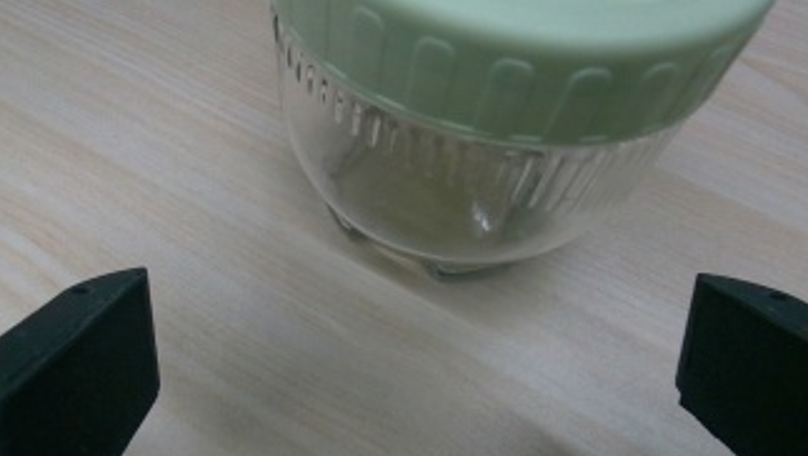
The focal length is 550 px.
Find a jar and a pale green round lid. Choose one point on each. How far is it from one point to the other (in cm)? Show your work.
Jar: at (499, 73), depth ≈ 6.6 cm
Pale green round lid: at (549, 46), depth ≈ 6.3 cm
Offset across the image ≈ 0.6 cm
Depth offset = 6.6 - 6.3 = 0.3 cm
Distance = √(offset across the image² + depth offset²) = √(0.6² + 0.3²) = 0.7 cm
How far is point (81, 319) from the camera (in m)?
0.068
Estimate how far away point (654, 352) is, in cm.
12.5
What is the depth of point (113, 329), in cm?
7.3
